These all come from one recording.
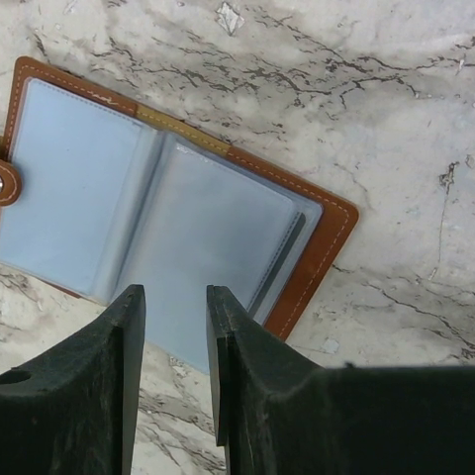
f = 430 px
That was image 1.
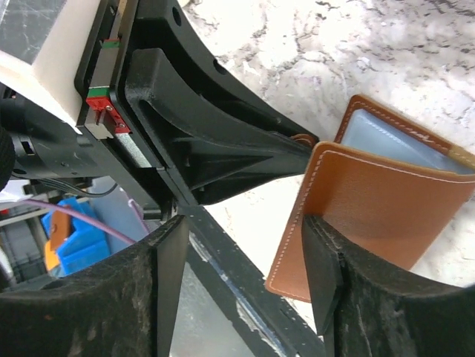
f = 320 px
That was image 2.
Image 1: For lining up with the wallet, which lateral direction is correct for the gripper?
left
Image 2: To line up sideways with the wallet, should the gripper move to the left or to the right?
right
